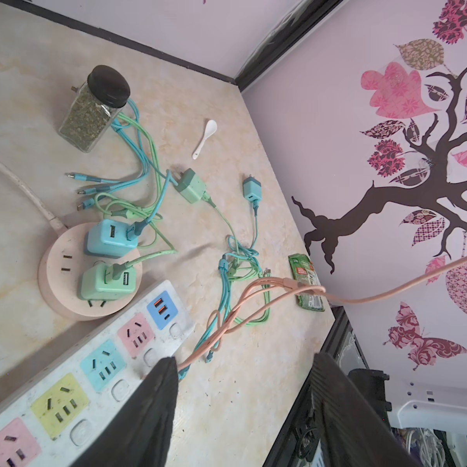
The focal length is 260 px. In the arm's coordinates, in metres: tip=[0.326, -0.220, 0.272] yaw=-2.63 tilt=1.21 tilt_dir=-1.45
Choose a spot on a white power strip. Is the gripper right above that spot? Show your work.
White power strip: pixel (68, 384)
Going straight down, the gripper lands at: (52, 394)
Error right in the image ≈ 0.011 m
Error up in the image ≈ 0.008 m
Image right, in the arm's axes = (cos(yaw), sin(yaw)) = (cos(-2.63), sin(-2.63)) = (-0.872, -0.490)
Image up, in the arm's axes = (-sin(yaw), cos(yaw)) = (0.490, -0.872)
Move = error right × image right + error up × image up = 0.011 × (-0.872, -0.490) + 0.008 × (0.490, -0.872) = (-0.006, -0.012) m
Goal = tip + move = (0.326, -0.220) + (-0.006, -0.012) = (0.320, -0.232) m
Distance to move = √((-0.006)² + (-0.012)²) = 0.013 m
Lined up (within 0.02 m)? 0.013 < 0.02, so yes
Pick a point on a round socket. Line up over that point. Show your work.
Round socket: pixel (55, 290)
Going straight down, the gripper lands at: (52, 394)
Error right in the image ≈ -0.025 m
Error up in the image ≈ 0.080 m
Image right, in the arm's axes = (cos(yaw), sin(yaw)) = (cos(-2.63), sin(-2.63)) = (-0.872, -0.490)
Image up, in the arm's axes = (-sin(yaw), cos(yaw)) = (0.490, -0.872)
Move = error right × image right + error up × image up = -0.025 × (-0.872, -0.490) + 0.080 × (0.490, -0.872) = (0.061, -0.058) m
Goal = tip + move = (0.326, -0.220) + (0.061, -0.058) = (0.387, -0.278) m
Distance to move = √(0.061² + (-0.058)²) = 0.084 m
Lined up before the move (within 0.02 m)? 0.084 ≥ 0.02, so no
